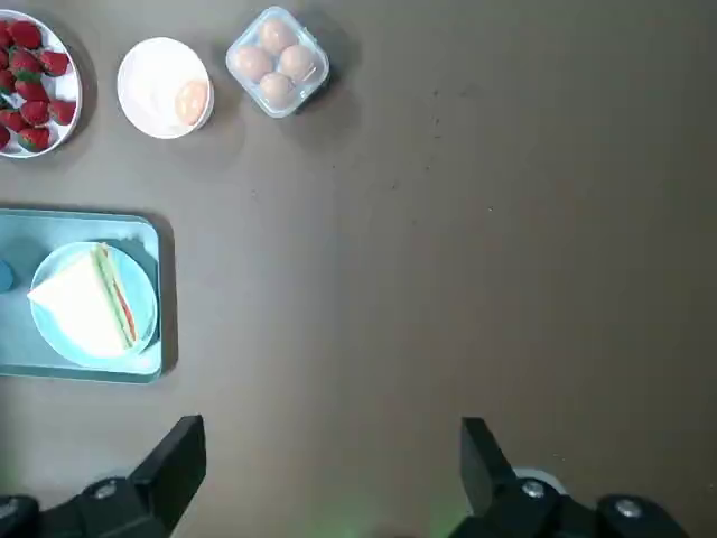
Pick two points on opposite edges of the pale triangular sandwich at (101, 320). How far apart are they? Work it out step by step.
Real size ~ 13.8 cm
Edge pixels: (64, 268), (124, 352)
Size in pixels = sqrt((124 - 64)**2 + (352 - 268)**2) = 103 px
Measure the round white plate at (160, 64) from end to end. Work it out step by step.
Real size ~ 12.0 cm
Edge pixels: (120, 102), (208, 73)
Size in pixels = sqrt((208 - 120)**2 + (102 - 73)**2) = 93 px
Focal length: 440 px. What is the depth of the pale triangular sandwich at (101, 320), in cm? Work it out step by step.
Depth = focal length * real size / size in pixels = 440 * 13.8 / 103 = 59.0 cm
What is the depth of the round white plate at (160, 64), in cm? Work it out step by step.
Depth = focal length * real size / size in pixels = 440 * 12.0 / 93 = 56.8 cm
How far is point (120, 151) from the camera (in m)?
0.59
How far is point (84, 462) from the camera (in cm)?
68.4
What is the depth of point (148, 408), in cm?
66.1
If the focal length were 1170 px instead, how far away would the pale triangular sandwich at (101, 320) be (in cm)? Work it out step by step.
Depth = focal length * real size / size in pixels = 1170 * 13.8 / 103 = 156.8 cm
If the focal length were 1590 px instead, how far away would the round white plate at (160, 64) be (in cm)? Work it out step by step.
Depth = focal length * real size / size in pixels = 1590 * 12.0 / 93 = 205.2 cm
